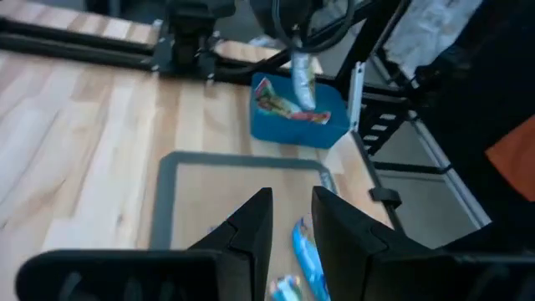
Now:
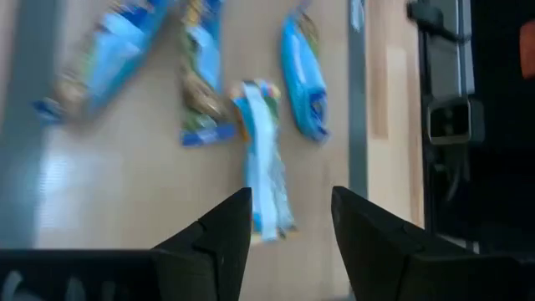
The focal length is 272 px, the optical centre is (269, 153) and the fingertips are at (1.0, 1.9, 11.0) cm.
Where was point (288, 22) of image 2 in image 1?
[295, 230]
